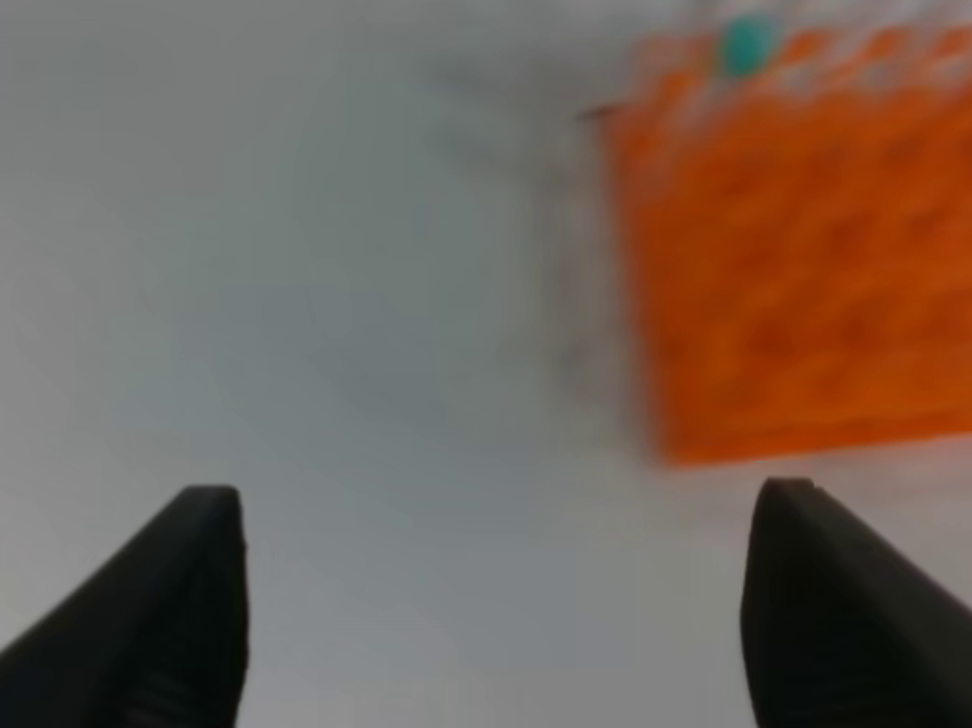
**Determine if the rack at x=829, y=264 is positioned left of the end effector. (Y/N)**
N

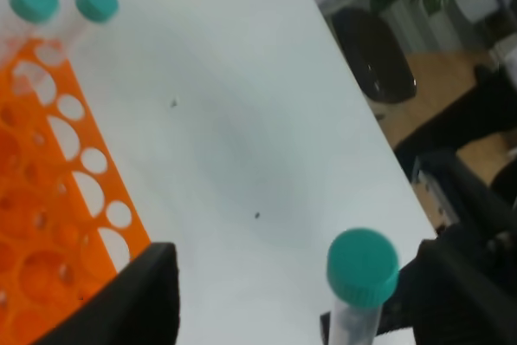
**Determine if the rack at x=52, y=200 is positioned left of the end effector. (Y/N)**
Y

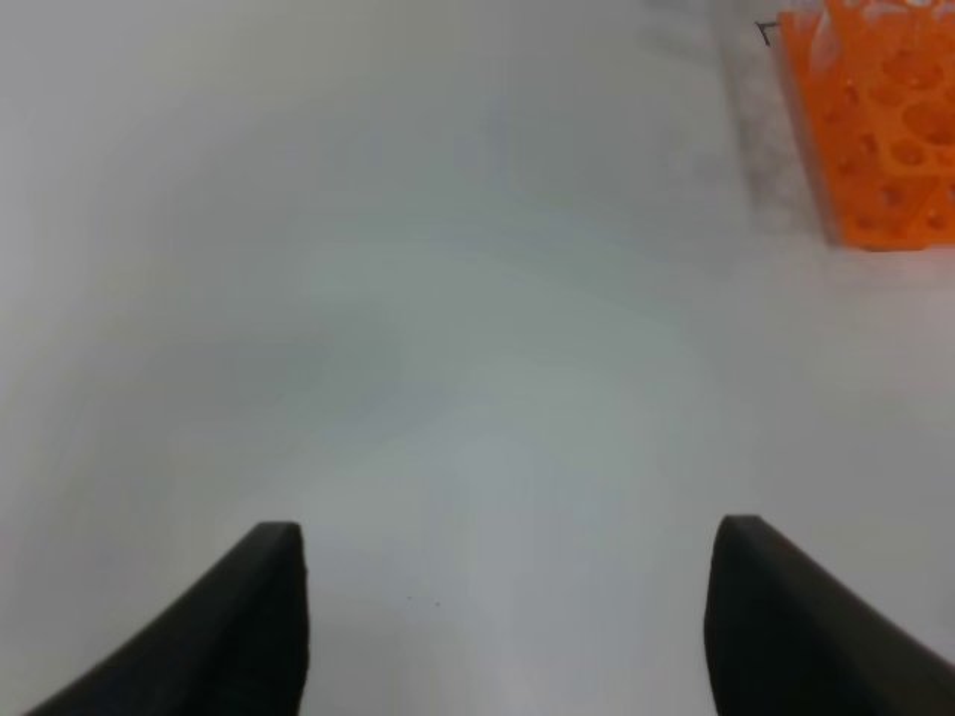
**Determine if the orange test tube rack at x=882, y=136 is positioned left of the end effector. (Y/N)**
N

